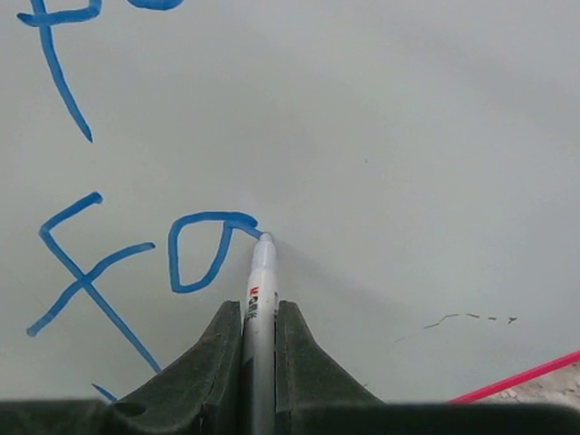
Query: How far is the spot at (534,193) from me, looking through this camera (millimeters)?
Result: 197 mm.
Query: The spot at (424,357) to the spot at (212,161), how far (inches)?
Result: 5.1 in.
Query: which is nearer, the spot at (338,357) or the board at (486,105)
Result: The board at (486,105).
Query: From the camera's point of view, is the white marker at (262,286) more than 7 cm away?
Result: Yes.
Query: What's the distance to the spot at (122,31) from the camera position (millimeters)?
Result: 156 mm.
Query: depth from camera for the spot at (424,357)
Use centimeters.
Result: 22.4 cm.
